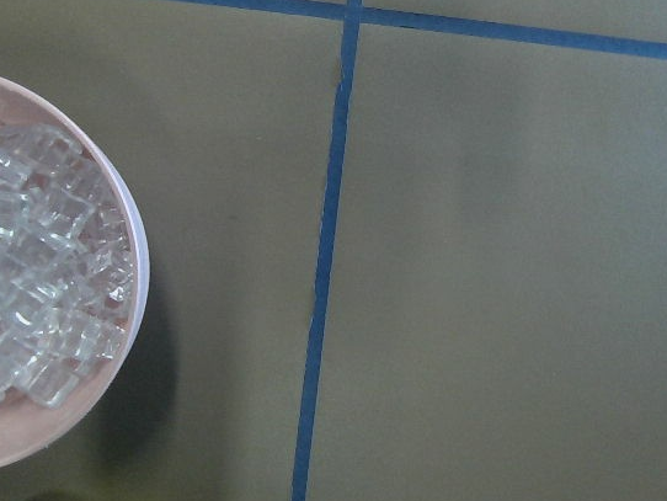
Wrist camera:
Query: Next, the distance between the surface at (640, 344) and the surface at (92, 446).
Result: Around 37.2 centimetres, point to point.
Query: What's the depth to the surface at (369, 164)?
Result: About 37.2 centimetres.
Query: Guess how far the surface at (396, 235) is from the lens.
Result: 37.5 centimetres from the camera.
Query: Depth estimate for the surface at (220, 156), please.
Result: Depth: 37.3 centimetres.
Query: Any idea how far the surface at (396, 235) is from the surface at (220, 156)?
Result: I get 12.6 centimetres.
